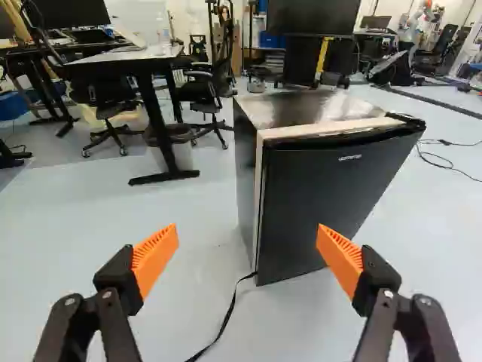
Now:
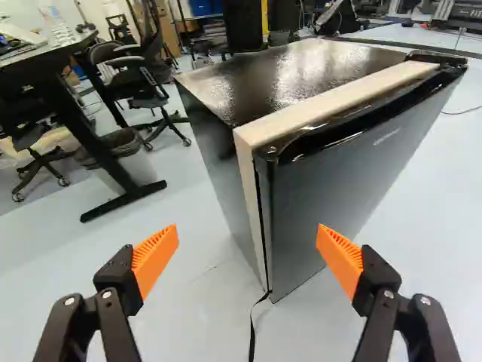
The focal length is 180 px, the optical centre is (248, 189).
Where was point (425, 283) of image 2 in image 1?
hidden
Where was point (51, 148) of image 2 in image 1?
[121, 124]
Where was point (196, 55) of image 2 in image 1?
[252, 78]
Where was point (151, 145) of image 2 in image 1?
[196, 141]
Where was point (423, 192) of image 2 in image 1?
[425, 241]
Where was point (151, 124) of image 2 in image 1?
[200, 125]
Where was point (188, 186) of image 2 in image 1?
[216, 180]
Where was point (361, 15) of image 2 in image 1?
[419, 72]
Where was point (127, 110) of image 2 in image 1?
[186, 110]
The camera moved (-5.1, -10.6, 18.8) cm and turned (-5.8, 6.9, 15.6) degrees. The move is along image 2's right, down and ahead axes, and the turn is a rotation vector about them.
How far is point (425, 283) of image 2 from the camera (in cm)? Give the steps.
Same point in image 1: hidden, so can't triangulate
Depth ≈ 76.1 cm
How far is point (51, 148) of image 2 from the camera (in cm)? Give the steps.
Same point in image 1: (121, 124)
Lens distortion: too large to triangulate
Depth ≈ 174.1 cm
